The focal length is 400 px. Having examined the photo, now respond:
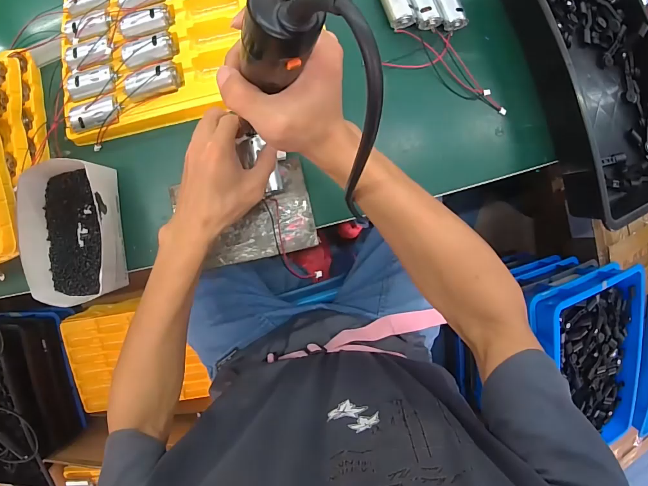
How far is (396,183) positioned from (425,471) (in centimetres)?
20.3

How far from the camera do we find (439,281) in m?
0.31

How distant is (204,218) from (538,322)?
654mm

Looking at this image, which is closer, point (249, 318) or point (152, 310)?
point (152, 310)

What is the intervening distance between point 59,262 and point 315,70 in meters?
0.37

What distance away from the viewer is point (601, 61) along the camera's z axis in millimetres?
463

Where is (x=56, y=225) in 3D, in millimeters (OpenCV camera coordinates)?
(-310, -13, 384)

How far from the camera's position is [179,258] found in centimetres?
33.2

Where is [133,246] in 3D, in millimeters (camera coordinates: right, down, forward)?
(-218, 8, 419)

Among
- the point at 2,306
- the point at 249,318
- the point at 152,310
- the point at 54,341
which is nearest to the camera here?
the point at 152,310

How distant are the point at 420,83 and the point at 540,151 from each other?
18.9 cm

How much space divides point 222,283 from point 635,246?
95.9 cm

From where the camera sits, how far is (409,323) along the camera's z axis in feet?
1.88

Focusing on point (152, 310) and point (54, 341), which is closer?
point (152, 310)

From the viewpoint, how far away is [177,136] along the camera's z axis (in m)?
0.41

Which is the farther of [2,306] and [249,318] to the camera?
[2,306]

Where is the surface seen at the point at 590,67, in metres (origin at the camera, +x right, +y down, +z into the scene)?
(0.429, -0.251, 0.465)

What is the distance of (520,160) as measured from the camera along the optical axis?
1.513 feet

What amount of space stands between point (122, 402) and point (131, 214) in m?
0.22

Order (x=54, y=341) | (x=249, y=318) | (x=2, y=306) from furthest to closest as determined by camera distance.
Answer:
(x=2, y=306), (x=54, y=341), (x=249, y=318)

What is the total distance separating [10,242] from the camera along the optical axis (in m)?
0.31

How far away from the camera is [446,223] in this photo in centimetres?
29.0

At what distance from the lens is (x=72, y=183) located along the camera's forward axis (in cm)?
38.3
